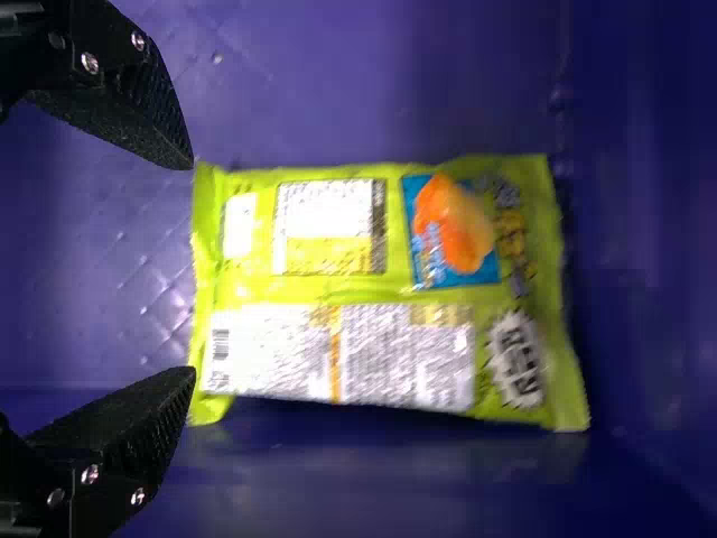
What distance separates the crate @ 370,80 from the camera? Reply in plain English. It's roughly 11.8 inches from the lens.
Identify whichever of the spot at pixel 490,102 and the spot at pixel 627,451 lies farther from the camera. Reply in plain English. My answer is the spot at pixel 490,102.
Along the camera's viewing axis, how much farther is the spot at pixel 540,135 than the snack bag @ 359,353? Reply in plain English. The spot at pixel 540,135 is 1.7 inches farther back.
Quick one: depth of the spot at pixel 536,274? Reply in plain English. I'd estimate 9.7 inches.
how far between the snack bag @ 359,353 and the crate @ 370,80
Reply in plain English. Around 7.3 inches.
